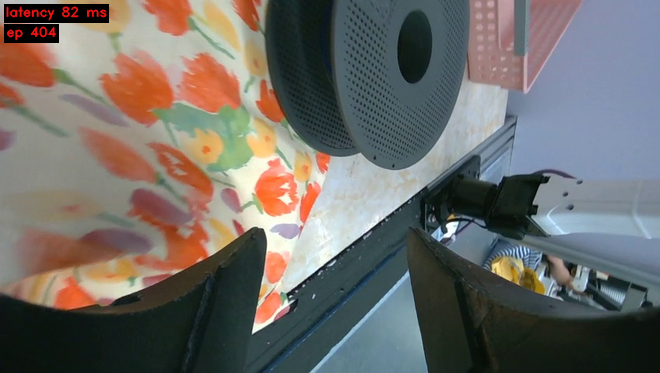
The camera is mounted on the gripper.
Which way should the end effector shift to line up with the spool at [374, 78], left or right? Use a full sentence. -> Relative to the gripper, the spool at [374, 78] is on the right.
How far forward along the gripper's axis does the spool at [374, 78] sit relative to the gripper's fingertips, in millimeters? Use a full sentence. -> Counting only the direction the gripper points, the spool at [374, 78] is ahead of the jaw tips by 125 millimetres.
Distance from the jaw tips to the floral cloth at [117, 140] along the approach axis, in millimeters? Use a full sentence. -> Ignoring sideways offset, the floral cloth at [117, 140] is ahead of the fingertips along the gripper's axis by 33 millimetres.
